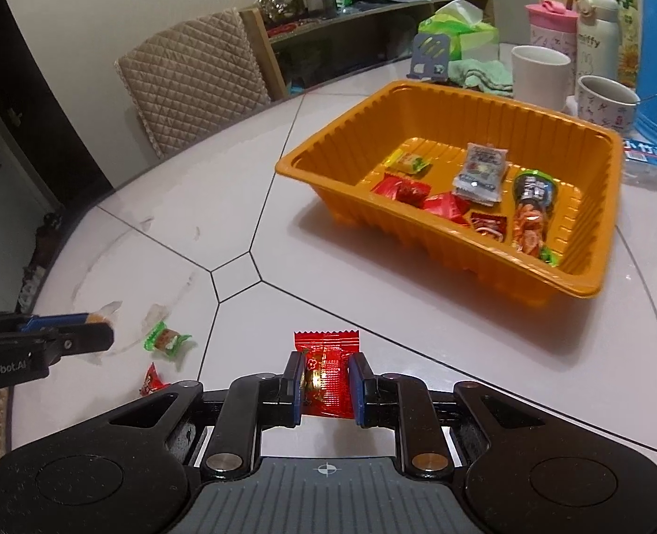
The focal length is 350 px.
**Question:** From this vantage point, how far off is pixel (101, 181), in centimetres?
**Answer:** 240.4cm

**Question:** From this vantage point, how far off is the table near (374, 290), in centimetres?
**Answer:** 27.9cm

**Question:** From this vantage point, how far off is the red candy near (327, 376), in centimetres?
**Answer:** 13.5cm

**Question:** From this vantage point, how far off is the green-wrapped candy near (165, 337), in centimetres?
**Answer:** 28.6cm

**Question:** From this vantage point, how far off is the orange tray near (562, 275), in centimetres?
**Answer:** 16.8cm

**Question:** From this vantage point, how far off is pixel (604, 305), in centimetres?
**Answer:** 21.2cm

